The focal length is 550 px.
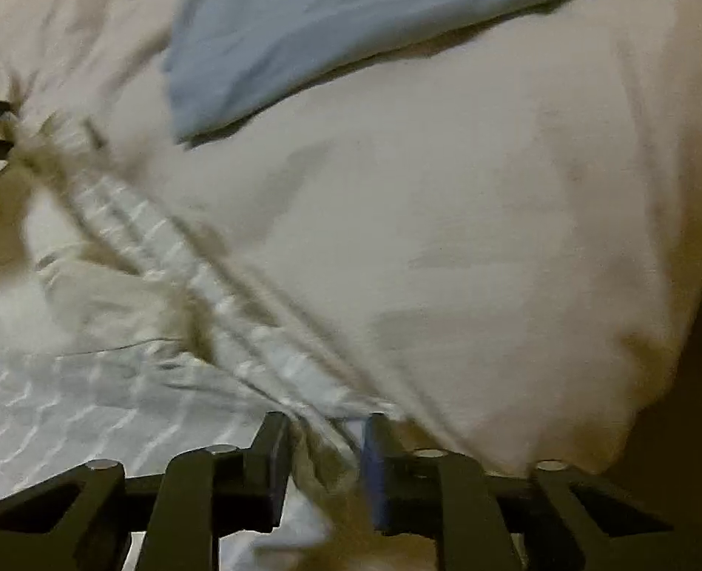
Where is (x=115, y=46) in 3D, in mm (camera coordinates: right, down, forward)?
(-172, -179, 356)

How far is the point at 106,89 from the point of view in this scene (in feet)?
1.12

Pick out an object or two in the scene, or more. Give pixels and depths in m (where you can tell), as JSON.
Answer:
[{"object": "striped garment", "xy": [56, 394]}, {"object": "bed", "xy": [522, 216], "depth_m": 0.200}]

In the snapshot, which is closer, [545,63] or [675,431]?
[545,63]

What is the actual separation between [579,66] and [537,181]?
64 millimetres

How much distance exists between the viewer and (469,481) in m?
0.09

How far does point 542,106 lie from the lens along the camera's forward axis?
0.21 metres

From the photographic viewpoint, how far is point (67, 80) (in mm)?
370

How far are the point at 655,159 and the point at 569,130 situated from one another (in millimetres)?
39

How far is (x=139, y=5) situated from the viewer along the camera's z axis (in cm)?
35.5

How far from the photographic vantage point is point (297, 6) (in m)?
0.26

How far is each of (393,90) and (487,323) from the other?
0.12 metres

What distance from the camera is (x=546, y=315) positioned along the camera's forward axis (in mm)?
188

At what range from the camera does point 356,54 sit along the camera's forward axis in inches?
10.04

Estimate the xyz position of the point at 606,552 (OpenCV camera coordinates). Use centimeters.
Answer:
(3.4, 3.4, 6.0)

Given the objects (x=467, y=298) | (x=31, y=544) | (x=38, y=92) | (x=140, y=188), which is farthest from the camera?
(x=38, y=92)

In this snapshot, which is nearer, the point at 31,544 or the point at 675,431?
the point at 31,544

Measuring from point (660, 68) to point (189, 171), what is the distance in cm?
23.6
